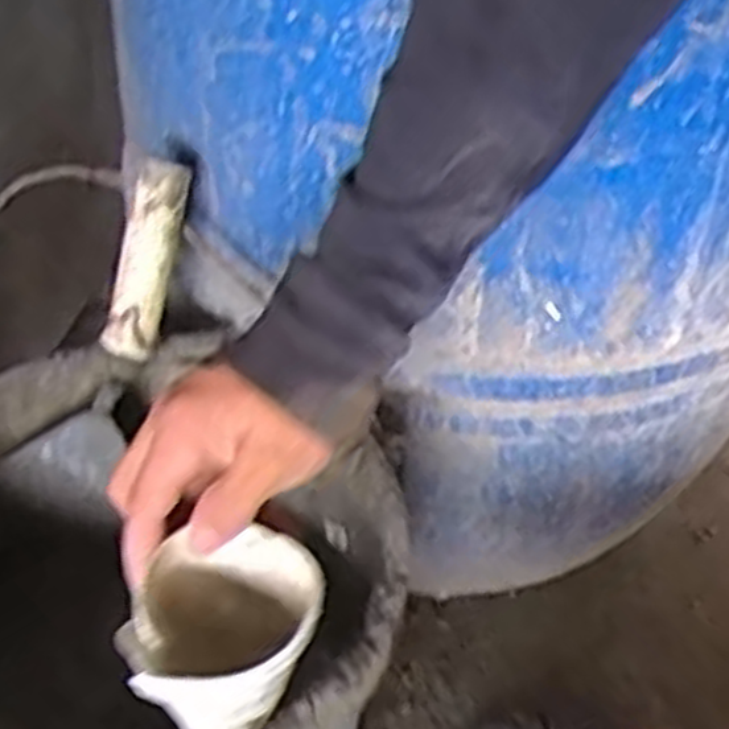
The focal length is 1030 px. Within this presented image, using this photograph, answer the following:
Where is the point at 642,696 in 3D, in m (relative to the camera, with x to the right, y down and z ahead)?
(0.236, 0.282, 0.871)

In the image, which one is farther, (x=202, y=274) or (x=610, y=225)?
(x=202, y=274)

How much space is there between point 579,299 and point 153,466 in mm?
319

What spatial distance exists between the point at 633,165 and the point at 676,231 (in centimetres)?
6.0

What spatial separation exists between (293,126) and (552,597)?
0.530 m

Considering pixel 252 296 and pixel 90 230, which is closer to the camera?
pixel 252 296

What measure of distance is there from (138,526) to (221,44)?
31.1cm

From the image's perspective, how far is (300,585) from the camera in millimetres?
445

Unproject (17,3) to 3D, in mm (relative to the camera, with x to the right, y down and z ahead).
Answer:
(-268, -277, 810)

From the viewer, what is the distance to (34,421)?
0.676 meters

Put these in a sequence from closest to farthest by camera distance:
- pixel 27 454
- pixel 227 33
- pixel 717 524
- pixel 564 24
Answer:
1. pixel 564 24
2. pixel 227 33
3. pixel 27 454
4. pixel 717 524

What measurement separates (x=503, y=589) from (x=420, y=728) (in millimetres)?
158

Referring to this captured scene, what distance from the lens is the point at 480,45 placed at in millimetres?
386

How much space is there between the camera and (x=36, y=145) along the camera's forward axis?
0.956m

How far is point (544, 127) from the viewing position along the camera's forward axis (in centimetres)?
41.2

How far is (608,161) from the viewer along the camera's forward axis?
57.9 centimetres

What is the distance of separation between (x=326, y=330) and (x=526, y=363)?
0.283 metres

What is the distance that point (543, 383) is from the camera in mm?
676

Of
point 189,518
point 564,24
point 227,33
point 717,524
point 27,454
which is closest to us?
point 564,24

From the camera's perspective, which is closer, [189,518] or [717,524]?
[189,518]

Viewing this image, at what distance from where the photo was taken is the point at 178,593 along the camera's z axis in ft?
1.433

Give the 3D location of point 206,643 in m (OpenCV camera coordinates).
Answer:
(-0.069, 0.121, 0.439)

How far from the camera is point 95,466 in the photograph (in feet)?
2.135
